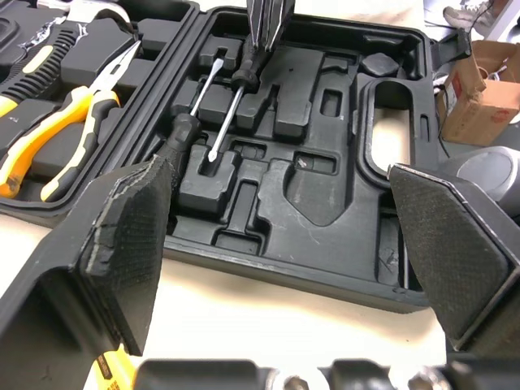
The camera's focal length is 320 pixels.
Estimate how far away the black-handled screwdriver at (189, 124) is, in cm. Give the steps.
Actual size ≈ 1.8 cm
Endpoints: (175, 119), (200, 129)
Size in pixels = √((200 − 175)² + (129 − 119)²) = 27 px
Distance = focal length × actual size / size in pixels = 320 × 1.8 / 27 = 21.3 cm
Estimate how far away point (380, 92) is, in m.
0.229
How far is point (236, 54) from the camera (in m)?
0.250
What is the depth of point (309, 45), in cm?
27.4
